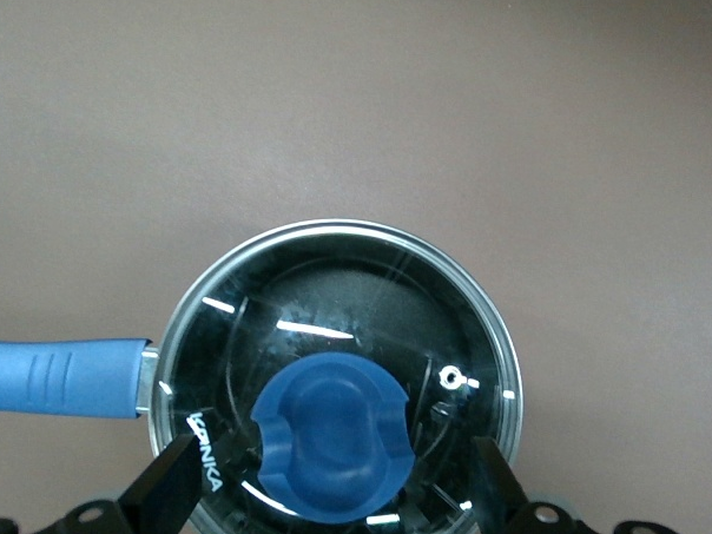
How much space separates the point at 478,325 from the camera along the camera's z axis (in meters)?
0.22

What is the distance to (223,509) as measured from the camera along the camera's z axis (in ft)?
0.66

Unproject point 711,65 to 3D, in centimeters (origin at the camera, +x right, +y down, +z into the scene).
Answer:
(23.6, -13.4, 29.8)

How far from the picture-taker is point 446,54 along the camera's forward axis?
0.30 m

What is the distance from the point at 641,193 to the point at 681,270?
0.06m

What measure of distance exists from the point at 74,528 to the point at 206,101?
0.26 m

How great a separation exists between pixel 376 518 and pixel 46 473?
22.4cm

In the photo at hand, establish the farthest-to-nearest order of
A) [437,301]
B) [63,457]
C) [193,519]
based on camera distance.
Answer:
[63,457], [437,301], [193,519]

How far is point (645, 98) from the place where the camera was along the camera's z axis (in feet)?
0.98

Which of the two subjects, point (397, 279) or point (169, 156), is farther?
point (169, 156)

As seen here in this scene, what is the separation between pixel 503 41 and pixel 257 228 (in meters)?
0.20

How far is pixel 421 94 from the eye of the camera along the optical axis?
0.30 meters

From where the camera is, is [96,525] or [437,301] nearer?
[96,525]

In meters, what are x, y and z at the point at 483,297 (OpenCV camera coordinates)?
(0.061, 0.015, 0.217)

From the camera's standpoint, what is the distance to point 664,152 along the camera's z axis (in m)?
0.30

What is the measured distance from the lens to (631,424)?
0.959ft

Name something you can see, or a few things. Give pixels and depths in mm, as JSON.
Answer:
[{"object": "blue knob", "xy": [334, 440], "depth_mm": 163}]

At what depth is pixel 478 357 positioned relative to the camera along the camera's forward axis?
0.23m
